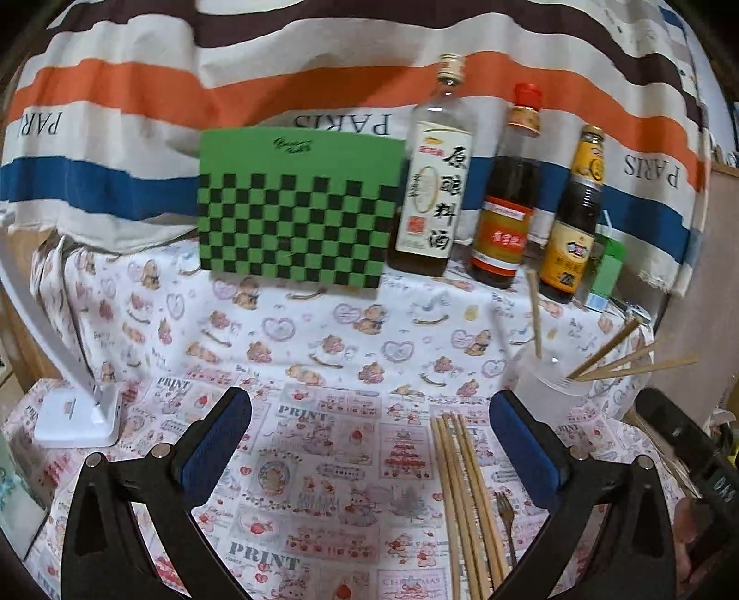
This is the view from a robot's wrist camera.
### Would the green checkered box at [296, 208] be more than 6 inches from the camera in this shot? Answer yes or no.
Yes.

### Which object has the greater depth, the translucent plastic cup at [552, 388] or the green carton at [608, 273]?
The green carton.

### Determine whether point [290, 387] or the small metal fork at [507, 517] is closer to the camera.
The small metal fork at [507, 517].

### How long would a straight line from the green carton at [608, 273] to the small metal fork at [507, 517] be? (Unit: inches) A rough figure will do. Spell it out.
Thirteen inches.

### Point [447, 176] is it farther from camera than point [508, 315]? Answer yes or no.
No.

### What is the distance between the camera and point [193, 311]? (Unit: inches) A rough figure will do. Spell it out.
Eleven inches.

